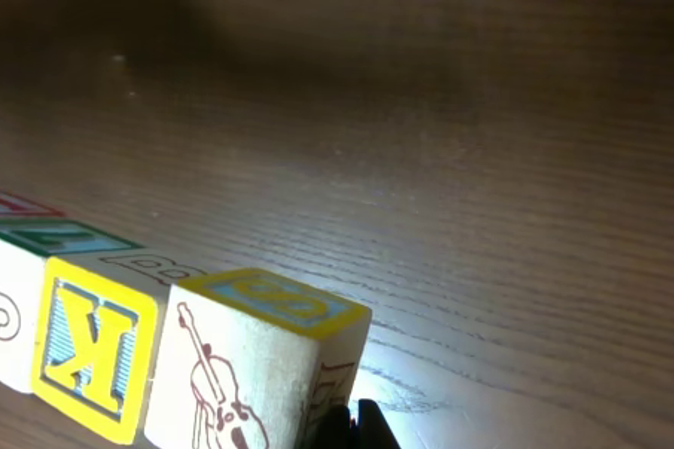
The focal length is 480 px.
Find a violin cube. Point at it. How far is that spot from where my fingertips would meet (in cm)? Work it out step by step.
Where the fingertips would meet: pixel (338, 442), depth ≈ 9.5 cm
Violin cube: pixel (241, 390), depth ≈ 8.2 cm
Forward = object depth - fingertip depth = 8.2 - 9.5 = -1.3 cm
Right of the fingertips ≈ -1.6 cm
Down from the fingertips ≈ -1.4 cm
Distance = sqrt(forward^2 + right^2 + down^2) = sqrt((-1.3)^2 + (-1.6)^2 + (-1.4)^2) = 2.5 cm
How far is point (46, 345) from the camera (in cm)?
9.8
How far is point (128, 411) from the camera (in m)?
0.09
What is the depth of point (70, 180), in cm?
24.8
